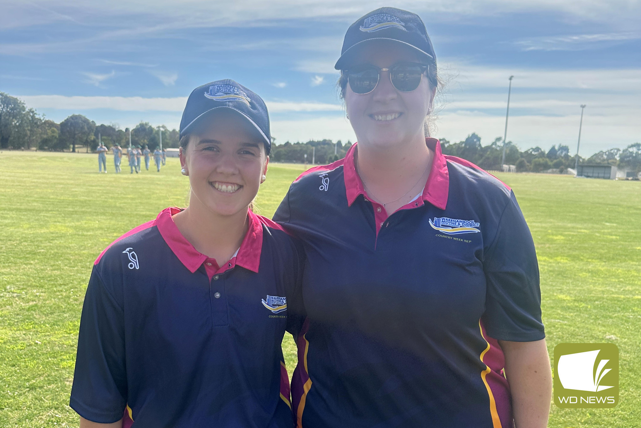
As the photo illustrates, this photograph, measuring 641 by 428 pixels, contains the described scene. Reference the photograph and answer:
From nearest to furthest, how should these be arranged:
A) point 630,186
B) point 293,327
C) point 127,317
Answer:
point 127,317, point 293,327, point 630,186

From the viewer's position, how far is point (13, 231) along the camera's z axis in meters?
9.62

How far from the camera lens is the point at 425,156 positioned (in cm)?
240

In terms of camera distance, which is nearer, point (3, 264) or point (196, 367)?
point (196, 367)

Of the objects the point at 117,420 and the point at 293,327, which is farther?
the point at 293,327

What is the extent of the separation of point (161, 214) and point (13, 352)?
3271 mm

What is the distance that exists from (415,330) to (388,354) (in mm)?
175

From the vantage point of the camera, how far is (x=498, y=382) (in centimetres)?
216

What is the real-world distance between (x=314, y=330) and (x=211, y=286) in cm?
61

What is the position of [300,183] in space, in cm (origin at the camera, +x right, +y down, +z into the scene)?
(-12, -18, 263)

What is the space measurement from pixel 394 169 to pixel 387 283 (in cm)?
66

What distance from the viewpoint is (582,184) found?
41531 millimetres

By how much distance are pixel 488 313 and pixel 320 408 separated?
95 centimetres

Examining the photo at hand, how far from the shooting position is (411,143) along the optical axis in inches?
91.4

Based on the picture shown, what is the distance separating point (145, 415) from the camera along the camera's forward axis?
2.00m

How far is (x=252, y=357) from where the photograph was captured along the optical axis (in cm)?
208

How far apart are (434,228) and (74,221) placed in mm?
11358

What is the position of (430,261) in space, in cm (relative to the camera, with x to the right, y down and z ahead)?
(51, 22, 201)

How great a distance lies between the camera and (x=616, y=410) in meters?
3.88

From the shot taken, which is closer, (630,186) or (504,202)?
(504,202)

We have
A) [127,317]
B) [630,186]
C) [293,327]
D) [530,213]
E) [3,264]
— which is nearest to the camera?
[127,317]

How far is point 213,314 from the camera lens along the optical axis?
2.01 meters

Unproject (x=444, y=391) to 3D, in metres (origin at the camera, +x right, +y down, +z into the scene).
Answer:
(0.58, 0.83, 2.05)
